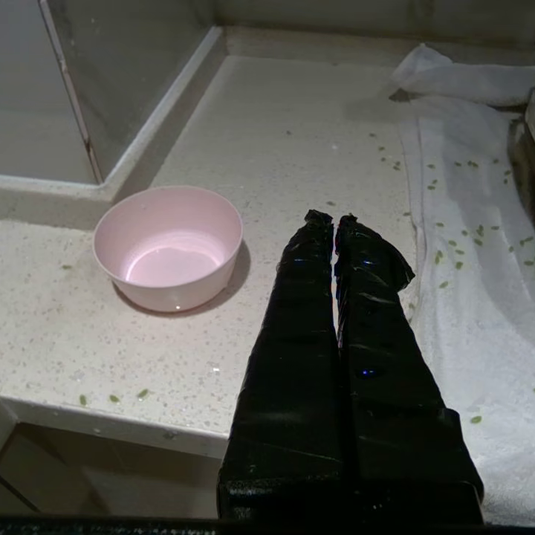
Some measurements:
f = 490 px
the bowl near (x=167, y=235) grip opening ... 11.5 centimeters.
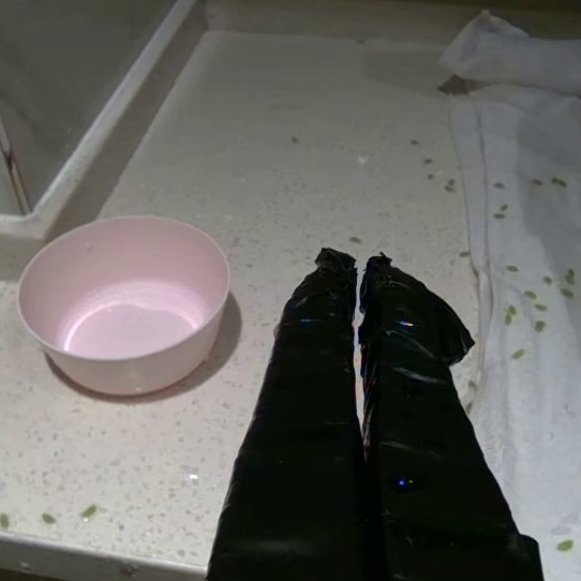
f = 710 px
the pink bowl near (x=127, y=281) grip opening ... 11.5 centimeters.
